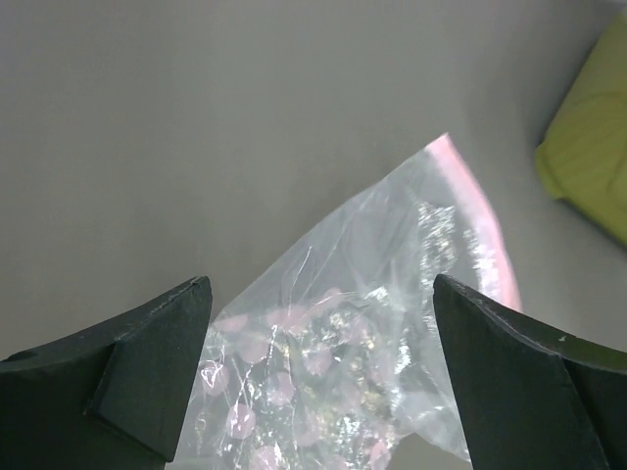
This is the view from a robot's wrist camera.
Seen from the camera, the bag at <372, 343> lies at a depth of 34.5 centimeters.
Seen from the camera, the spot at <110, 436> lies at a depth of 8.1 centimeters.
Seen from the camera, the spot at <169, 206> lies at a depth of 34.8 centimeters.
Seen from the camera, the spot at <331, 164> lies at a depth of 39.8 centimeters.
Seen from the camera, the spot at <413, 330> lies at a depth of 35.4 centimeters.
